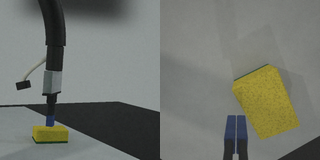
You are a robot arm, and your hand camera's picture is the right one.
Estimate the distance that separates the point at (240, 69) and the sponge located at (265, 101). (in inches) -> About 2.6 inches apart.
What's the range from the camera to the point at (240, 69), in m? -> Roughly 0.157 meters.
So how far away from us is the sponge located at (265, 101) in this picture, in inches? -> I'd say 5.1 inches.
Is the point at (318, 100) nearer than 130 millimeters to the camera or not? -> No
